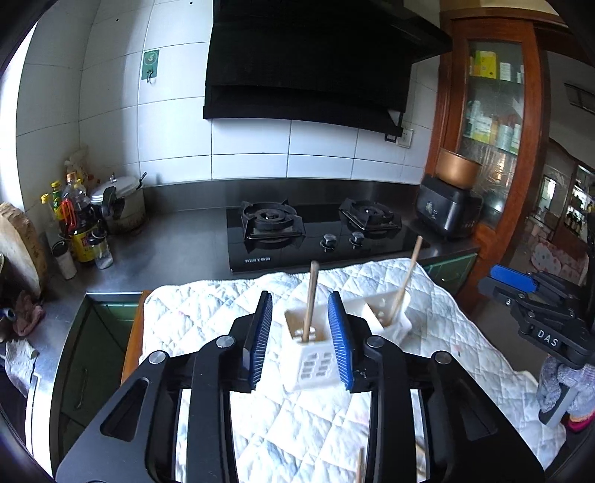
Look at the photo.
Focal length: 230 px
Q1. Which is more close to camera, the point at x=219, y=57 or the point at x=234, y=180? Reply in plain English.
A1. Looking at the point at x=219, y=57 and the point at x=234, y=180, the camera sits closer to the point at x=219, y=57.

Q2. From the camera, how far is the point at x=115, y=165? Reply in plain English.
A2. Along the camera's viewing axis, the point at x=115, y=165 is 708 mm out.

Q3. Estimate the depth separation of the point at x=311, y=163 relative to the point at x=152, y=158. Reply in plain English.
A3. Taking the point at x=152, y=158 as the reference, the point at x=311, y=163 is farther away by 235 mm.

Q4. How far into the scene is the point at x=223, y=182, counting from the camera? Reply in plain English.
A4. Looking through the camera, the point at x=223, y=182 is about 904 mm away.

